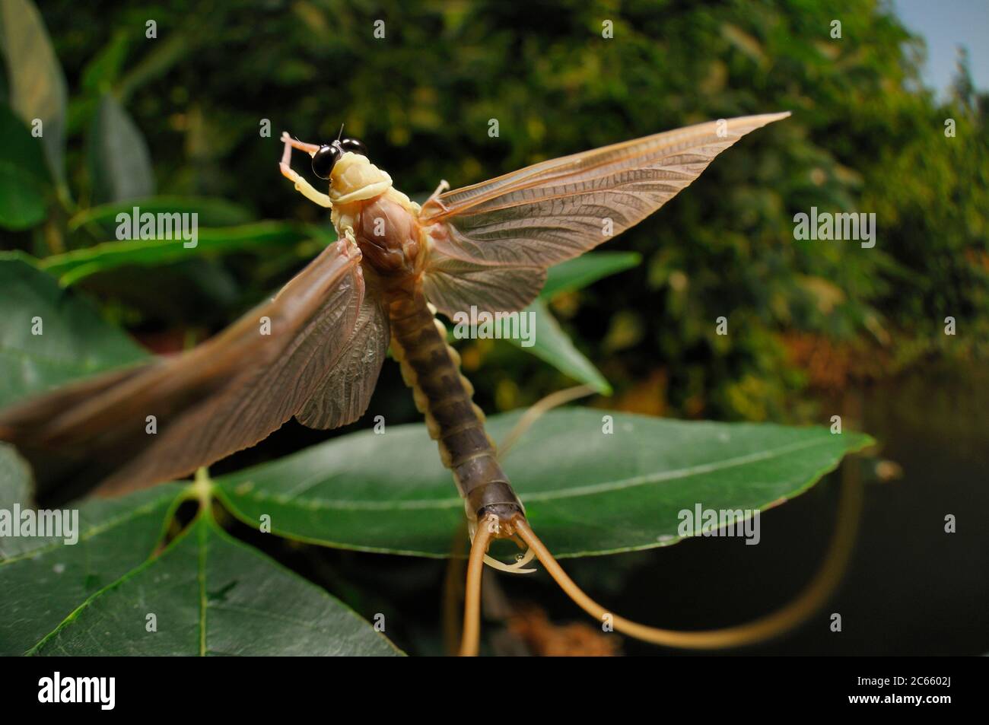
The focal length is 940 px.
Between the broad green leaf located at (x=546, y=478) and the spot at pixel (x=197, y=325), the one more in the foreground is the broad green leaf located at (x=546, y=478).
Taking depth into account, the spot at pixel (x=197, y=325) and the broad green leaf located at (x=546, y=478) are 7 cm apart.
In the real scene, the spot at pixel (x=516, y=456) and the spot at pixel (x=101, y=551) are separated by 5 cm, point to point.
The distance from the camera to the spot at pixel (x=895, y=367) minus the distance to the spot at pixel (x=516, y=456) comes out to 4 cm.
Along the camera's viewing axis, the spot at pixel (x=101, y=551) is 10 cm out.
